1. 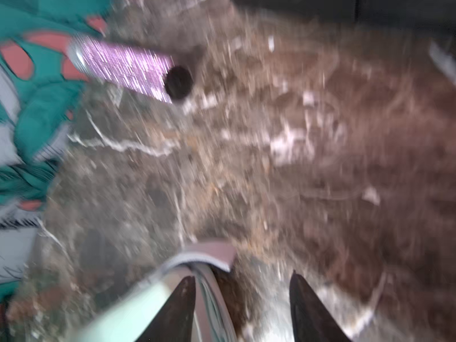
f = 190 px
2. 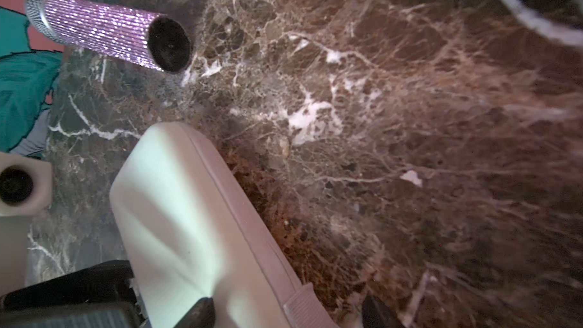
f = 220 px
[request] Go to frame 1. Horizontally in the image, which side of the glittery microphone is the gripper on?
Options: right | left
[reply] right
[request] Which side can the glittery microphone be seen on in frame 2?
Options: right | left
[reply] left
